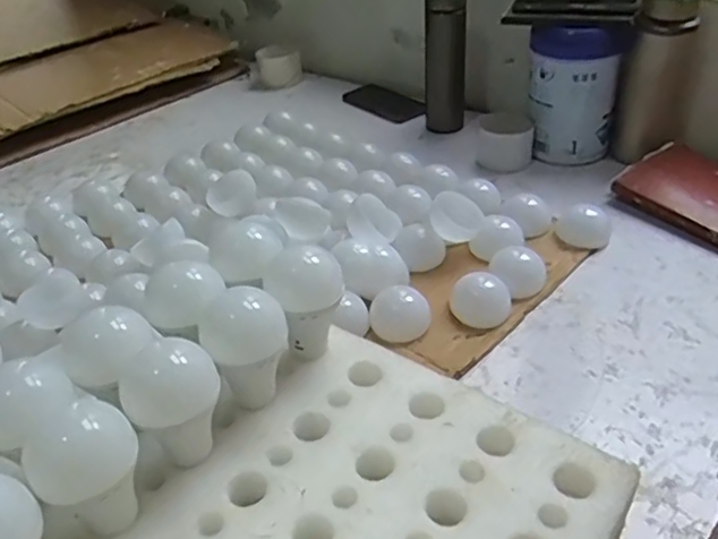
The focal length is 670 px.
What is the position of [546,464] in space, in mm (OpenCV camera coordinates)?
(135, 140, 484)

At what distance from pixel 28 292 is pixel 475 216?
51.7 cm

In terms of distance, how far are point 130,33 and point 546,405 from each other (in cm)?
118.5

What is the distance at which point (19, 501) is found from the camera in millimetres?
392

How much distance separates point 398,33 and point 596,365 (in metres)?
0.761

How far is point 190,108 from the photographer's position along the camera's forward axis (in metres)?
1.268

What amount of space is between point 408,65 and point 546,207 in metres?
0.477

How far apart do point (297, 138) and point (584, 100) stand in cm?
43.2

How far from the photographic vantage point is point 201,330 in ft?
1.653

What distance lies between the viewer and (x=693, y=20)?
843mm

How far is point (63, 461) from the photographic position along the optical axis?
411 millimetres

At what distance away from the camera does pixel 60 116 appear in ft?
3.879

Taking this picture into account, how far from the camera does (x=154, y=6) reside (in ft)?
5.029

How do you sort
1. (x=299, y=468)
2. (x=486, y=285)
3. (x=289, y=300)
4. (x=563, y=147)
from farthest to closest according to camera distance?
(x=563, y=147)
(x=486, y=285)
(x=289, y=300)
(x=299, y=468)

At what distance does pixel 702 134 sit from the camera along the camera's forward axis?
945 mm

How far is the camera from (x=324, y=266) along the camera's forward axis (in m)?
0.553

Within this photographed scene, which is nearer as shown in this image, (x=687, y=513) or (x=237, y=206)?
(x=687, y=513)

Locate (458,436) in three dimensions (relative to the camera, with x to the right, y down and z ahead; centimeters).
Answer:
(7.5, 12.6, 50.8)

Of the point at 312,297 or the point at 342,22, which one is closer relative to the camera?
the point at 312,297

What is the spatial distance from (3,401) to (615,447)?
0.485m

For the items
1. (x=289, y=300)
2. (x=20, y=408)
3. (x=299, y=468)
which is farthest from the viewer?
(x=289, y=300)

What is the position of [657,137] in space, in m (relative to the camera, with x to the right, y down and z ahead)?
(0.430, -0.190, 0.971)

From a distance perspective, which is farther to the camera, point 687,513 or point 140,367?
point 687,513
